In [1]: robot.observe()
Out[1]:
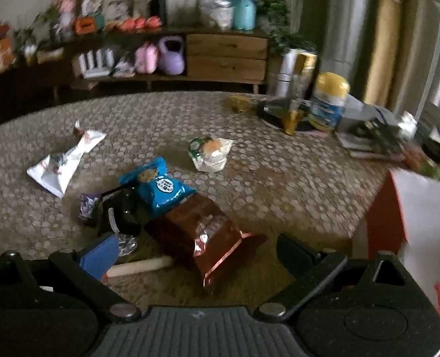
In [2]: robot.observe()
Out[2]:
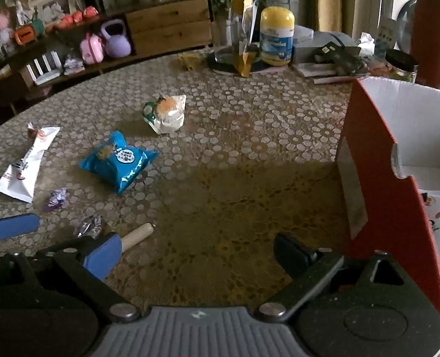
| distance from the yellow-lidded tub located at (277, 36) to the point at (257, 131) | 20.5 cm |
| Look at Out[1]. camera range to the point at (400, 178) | 21.3 cm |
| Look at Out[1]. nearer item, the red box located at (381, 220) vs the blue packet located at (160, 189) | the red box |
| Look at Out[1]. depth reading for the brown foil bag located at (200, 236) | 23.2 cm |
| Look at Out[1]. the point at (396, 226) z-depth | 17.2 cm |
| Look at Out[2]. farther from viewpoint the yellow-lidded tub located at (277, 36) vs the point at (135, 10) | the point at (135, 10) |
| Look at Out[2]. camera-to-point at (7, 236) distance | 16.6 cm |
